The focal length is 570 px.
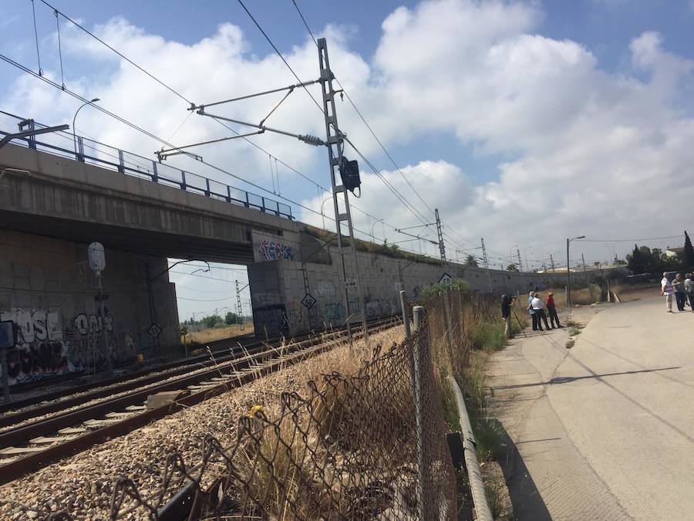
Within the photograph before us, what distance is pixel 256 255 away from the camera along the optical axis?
3391 centimetres

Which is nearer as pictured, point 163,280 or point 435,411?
point 435,411

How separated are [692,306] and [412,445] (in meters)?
19.5

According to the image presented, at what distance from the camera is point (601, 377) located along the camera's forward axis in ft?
31.7

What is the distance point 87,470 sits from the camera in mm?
5777

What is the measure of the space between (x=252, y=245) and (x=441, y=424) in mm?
29046

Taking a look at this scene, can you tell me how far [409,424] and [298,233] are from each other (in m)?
37.1

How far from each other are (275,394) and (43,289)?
21.3 meters

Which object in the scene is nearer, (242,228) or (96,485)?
(96,485)

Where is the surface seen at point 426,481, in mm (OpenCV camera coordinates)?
(461, 1274, 3277)

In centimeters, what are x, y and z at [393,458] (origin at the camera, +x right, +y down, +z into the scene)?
(30, 127, 366)

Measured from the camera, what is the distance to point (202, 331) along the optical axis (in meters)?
63.0

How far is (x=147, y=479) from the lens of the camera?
5.09 meters

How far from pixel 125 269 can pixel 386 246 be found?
34774mm

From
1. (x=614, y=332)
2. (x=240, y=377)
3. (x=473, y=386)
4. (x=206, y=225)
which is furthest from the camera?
(x=206, y=225)

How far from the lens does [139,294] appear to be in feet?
102

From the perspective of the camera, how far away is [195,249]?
1342 inches

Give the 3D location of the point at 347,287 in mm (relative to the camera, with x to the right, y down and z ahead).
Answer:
(13, 885, 18594)

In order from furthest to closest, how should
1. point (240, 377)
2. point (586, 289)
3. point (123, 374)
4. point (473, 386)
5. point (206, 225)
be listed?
point (586, 289) → point (206, 225) → point (123, 374) → point (473, 386) → point (240, 377)

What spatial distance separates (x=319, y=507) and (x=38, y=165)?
19.9 meters

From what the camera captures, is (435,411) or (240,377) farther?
(240,377)

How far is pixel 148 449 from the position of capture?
614cm

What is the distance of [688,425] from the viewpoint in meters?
6.14
